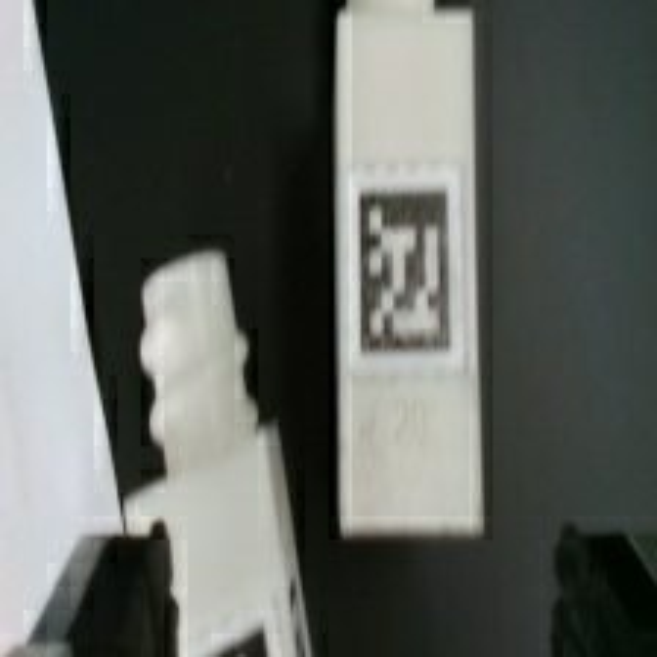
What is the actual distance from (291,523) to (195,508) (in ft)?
0.12

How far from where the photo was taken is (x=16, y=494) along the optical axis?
0.412 ft

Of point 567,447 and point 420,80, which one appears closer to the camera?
point 420,80

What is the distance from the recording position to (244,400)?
11.2 cm

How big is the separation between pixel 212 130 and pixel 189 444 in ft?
0.18

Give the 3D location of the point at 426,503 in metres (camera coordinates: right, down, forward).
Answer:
(0.020, 0.022, 0.100)

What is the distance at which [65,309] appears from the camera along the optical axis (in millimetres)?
129

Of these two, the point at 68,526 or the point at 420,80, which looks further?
the point at 68,526

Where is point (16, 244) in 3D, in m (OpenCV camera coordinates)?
(-0.088, -0.012, 0.130)

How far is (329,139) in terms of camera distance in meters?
0.13

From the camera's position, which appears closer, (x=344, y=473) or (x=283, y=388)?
(x=344, y=473)

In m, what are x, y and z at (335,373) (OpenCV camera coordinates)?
(0.001, 0.008, 0.130)

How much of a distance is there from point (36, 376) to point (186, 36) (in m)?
0.07

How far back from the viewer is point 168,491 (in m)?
0.10

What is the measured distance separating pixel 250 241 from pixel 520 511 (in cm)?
8.6

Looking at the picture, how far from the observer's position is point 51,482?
0.413 feet

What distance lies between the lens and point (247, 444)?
0.10 m

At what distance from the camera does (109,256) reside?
131mm

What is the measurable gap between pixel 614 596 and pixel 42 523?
133 millimetres

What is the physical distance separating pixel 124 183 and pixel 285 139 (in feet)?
0.15

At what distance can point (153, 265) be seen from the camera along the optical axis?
0.429 ft
